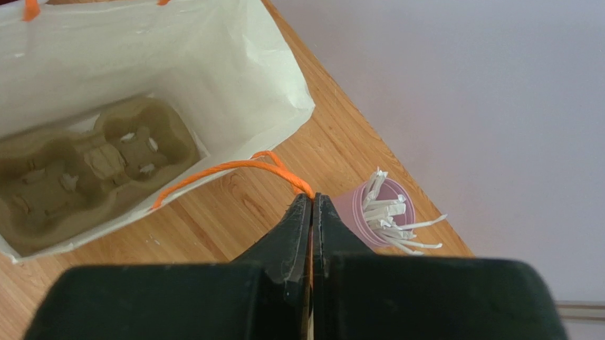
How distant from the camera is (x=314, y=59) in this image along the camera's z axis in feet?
2.469

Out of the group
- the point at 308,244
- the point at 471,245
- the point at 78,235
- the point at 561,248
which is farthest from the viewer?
the point at 471,245

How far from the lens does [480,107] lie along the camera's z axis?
58.0cm

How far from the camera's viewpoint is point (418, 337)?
0.030 meters

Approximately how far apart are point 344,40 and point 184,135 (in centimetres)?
40.5

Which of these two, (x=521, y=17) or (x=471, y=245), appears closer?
(x=521, y=17)

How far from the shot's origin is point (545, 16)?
1.470 feet

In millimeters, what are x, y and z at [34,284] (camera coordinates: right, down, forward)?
(-330, 142, 427)

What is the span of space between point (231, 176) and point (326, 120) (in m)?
0.244

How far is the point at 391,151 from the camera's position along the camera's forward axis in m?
0.772

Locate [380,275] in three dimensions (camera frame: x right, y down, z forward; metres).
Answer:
(0.008, 0.010, 0.033)

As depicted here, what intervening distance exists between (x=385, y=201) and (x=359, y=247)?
1.244 feet

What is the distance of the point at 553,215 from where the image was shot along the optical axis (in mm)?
604

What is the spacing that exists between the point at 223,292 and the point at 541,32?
588mm

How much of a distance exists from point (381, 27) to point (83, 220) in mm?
554

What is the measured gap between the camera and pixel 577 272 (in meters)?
0.638

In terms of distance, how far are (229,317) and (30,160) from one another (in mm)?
447

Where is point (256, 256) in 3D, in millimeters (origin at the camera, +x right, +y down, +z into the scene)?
(-11, 20, 81)

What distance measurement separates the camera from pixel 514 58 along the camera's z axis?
1.648 feet

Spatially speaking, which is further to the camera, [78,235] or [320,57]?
[320,57]

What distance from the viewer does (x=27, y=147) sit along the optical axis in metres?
0.366

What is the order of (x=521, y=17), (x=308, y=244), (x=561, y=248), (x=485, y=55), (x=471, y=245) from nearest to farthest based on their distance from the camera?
(x=308, y=244) < (x=521, y=17) < (x=485, y=55) < (x=561, y=248) < (x=471, y=245)

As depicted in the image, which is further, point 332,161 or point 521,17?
point 332,161
